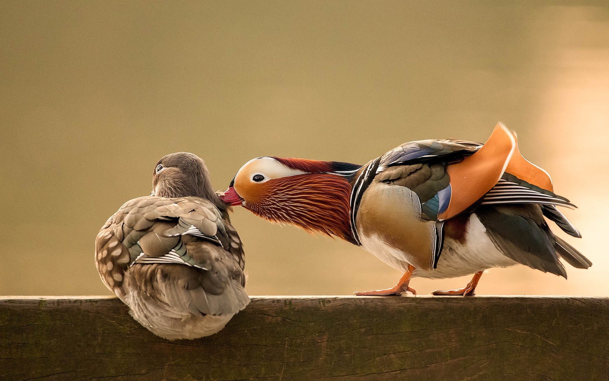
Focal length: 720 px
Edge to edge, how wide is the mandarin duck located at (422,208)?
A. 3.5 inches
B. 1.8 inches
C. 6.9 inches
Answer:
C
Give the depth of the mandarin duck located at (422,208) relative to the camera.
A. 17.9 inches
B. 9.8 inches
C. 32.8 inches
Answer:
C
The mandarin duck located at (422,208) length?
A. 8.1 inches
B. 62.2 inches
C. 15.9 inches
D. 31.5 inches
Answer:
C
